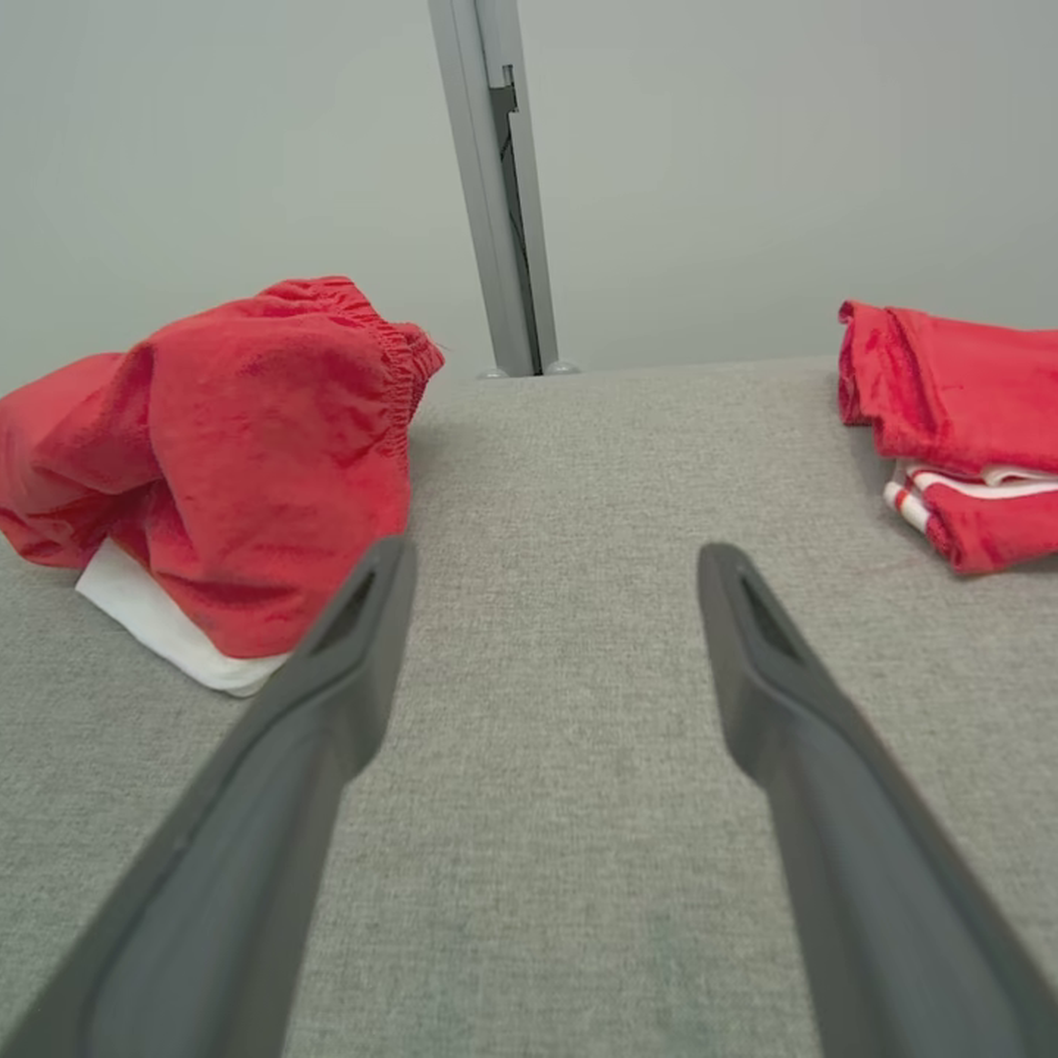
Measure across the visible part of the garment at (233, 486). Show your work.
True size ≈ 15.3 cm
Opposite edges: (40, 563), (411, 416)
Size in pixels = √((411 - 40)² + (563 - 416)²) = 399 px
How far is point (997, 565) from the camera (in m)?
0.231
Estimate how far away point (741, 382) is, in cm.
38.4
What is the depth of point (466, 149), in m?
0.610
